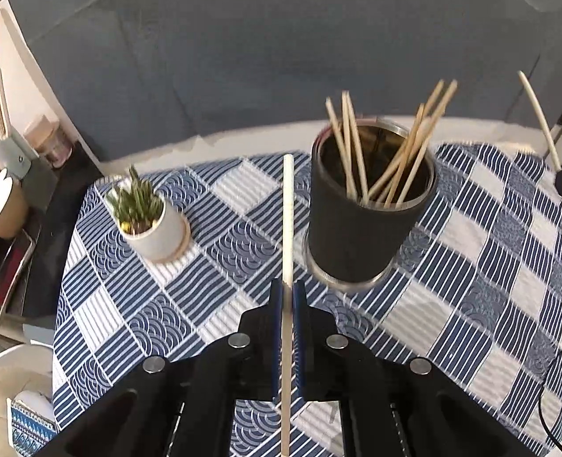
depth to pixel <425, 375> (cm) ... 6.1
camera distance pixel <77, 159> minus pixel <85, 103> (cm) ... 6.4
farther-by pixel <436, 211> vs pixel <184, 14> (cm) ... 9.2
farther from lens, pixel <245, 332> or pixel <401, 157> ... pixel <401, 157>
